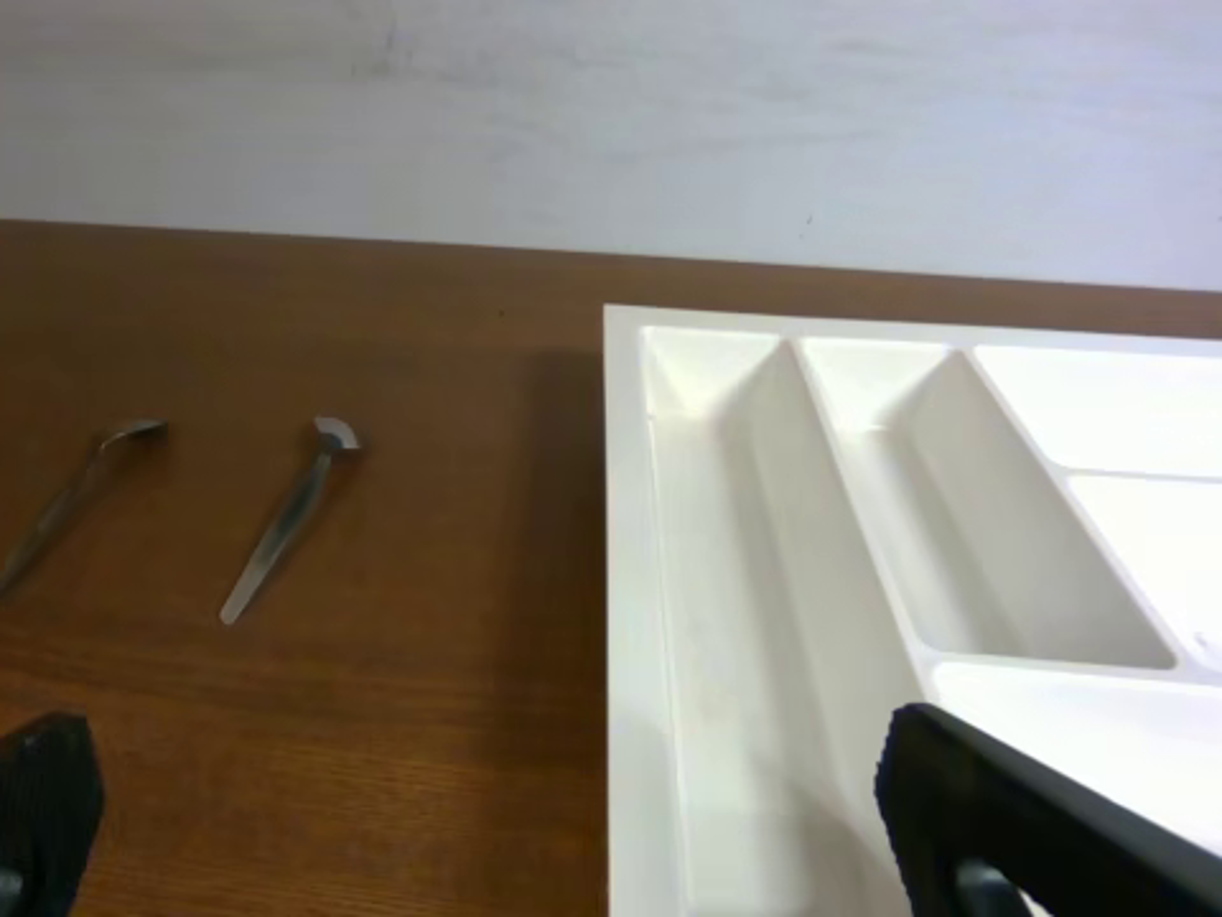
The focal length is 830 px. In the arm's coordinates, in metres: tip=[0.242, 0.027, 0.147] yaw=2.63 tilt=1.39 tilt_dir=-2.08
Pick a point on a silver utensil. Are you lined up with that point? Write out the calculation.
Silver utensil: at (337, 441)
Spot straight below the gripper: below the image
Gap right in the image: about -0.077 m
Gap up in the image: about 0.280 m
Image right, in the arm's axes = (cos(yaw), sin(yaw)) = (cos(2.63), sin(2.63)) = (-0.872, 0.490)
Image up, in the arm's axes = (-sin(yaw), cos(yaw)) = (-0.490, -0.872)
Move = gap right * image right + gap up * image up = -0.077 * (-0.872, 0.490) + 0.280 * (-0.490, -0.872) = (-0.070, -0.282) m
New position = tip + move = (0.242, 0.027) + (-0.070, -0.282) = (0.172, -0.255) m
Length of the move = sqrt((-0.070)^2 + (-0.282)^2) = 0.291 m
Lined up (within 0.02 m)? 0.291 >= 0.02, so no
